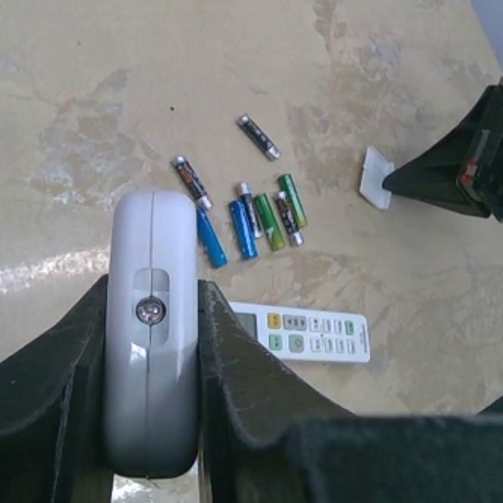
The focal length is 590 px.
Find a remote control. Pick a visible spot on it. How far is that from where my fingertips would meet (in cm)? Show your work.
Where the fingertips would meet: pixel (159, 287), depth ≈ 14.8 cm
Remote control: pixel (154, 345), depth ≈ 10.1 cm
Ahead = object depth - fingertip depth = 10.1 - 14.8 = -4.7 cm
Right of the fingertips ≈ 0.2 cm
Down from the fingertips ≈ 0.2 cm
Total distance = √(ahead² + right² + down²) = √((-4.7)² + 0.2² + 0.2²) = 4.7 cm
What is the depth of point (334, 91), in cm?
53.7
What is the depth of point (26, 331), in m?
0.329
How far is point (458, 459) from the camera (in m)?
0.032
